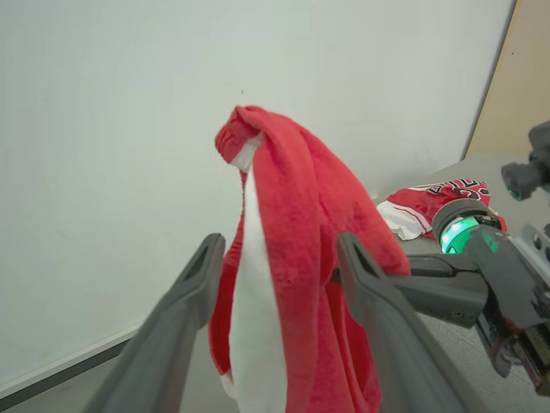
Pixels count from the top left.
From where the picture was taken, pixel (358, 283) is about 8.0 cm away.
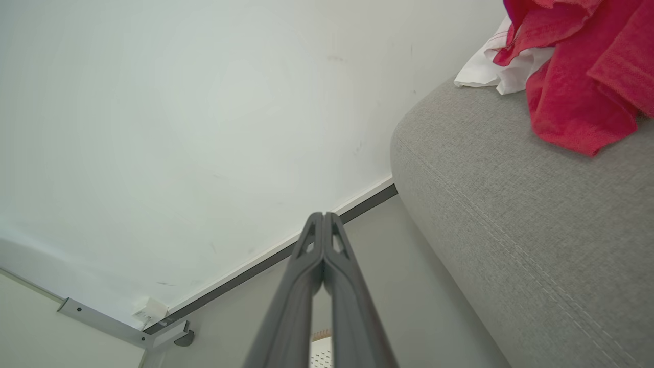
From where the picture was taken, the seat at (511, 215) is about 20.7 cm away.
